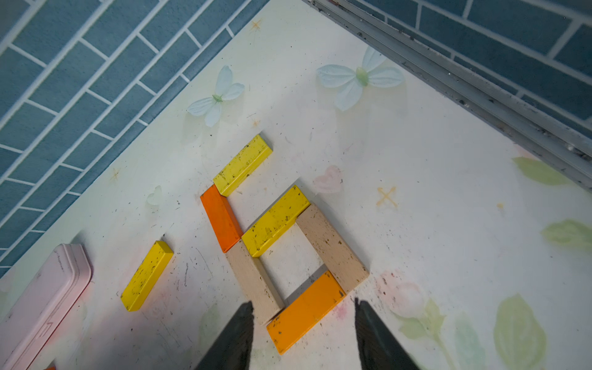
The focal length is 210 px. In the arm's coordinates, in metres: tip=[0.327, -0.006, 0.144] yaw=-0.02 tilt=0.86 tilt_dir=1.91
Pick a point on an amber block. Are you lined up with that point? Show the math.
Amber block: pixel (305, 315)
Where the gripper would land, going straight down: (346, 287)
Error right in the picture ≈ -0.042 m
Error up in the picture ≈ -0.026 m
Picture right, in the arm's axes = (cos(yaw), sin(yaw)) = (cos(-0.02), sin(-0.02)) = (1.000, -0.020)
Picture up, in the arm's axes = (-sin(yaw), cos(yaw)) = (0.020, 1.000)
Move = error right · picture right + error up · picture up = -0.042 · (1.000, -0.020) + (-0.026) · (0.020, 1.000) = (-0.043, -0.025) m
New position = tip + move = (0.327, -0.006) + (-0.043, -0.025) = (0.284, -0.031) m
Distance to move = √((-0.043)² + (-0.025)²) = 0.050 m
Lined up (within 0.02 m)? 0.050 ≥ 0.02, so no
